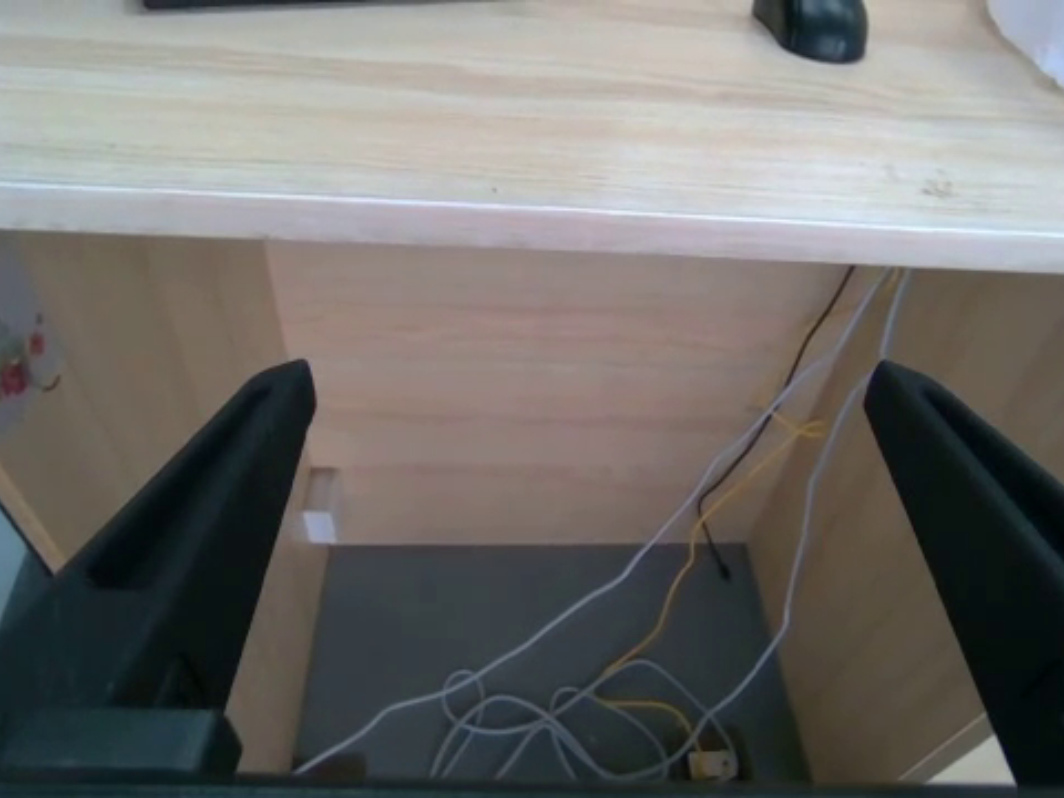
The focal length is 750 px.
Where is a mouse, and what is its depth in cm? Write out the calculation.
Location: (821, 36)
Endpoints: (770, 32), (865, 32)
Apparent size = 865 - 770 = 95 px
Actual size ~ 5.3 cm
Depth = focal length * actual size / apparent size = 750 * 5.3 / 95 = 41.8 cm
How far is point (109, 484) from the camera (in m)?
0.517
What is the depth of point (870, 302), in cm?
95.1
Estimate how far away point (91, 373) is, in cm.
48.2
